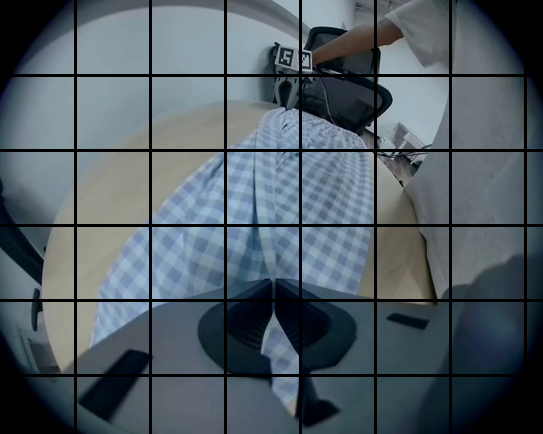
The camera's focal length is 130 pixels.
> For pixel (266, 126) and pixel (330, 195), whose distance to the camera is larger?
Pixel (266, 126).
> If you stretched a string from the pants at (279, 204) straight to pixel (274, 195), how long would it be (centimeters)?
~1.3 cm.
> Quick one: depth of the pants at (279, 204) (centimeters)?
~15.9 cm.
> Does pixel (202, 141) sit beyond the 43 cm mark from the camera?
No.
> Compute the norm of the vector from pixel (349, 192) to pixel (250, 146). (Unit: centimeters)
~17.1 cm.
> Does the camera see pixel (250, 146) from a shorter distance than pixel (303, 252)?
No.
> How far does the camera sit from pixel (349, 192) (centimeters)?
~19.0 cm.
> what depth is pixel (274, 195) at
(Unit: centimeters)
~15.2 cm.
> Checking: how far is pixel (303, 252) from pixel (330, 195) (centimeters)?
~9.9 cm.
